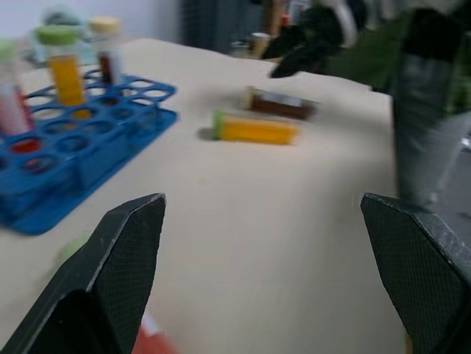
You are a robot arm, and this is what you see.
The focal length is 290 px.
The yellow tube seen at (231, 128) or the pale green cap seen at (51, 37): which one is farther away from the camera?
a) the yellow tube b) the pale green cap
a)
The length of the yellow tube seen at (231, 128) is what?
a) 34.5 centimetres b) 10.4 centimetres c) 18.9 centimetres
b)
how far is the pale green cap seen at (51, 37) from the yellow tube seen at (231, 128) in real life
a) 12.8 centimetres b) 20.5 centimetres
b)
Can the hand, opened 6 centimetres, get around the yellow tube seen at (231, 128)?
a) No b) Yes
b)
